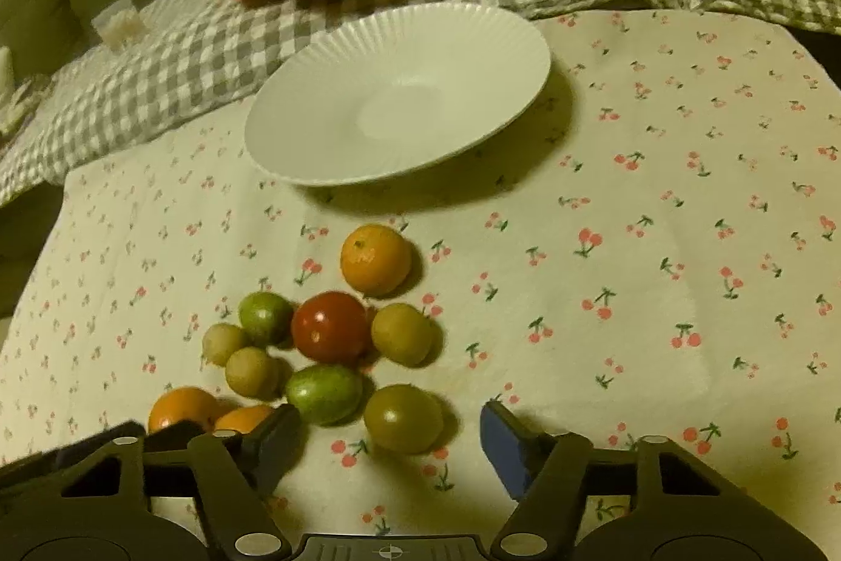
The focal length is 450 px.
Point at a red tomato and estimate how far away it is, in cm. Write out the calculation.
Position in the image: (329, 328)
Endpoints: (291, 327), (369, 327)
Apparent span = 369 - 291 = 78 px
True span ~ 3.6 cm
Depth = focal length * true span / apparent span = 450 * 3.6 / 78 = 20.8 cm
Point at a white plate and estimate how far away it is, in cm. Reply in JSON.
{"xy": [392, 93], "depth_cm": 31.7}
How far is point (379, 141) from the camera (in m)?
0.287
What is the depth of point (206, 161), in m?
0.359
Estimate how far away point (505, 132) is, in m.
0.268
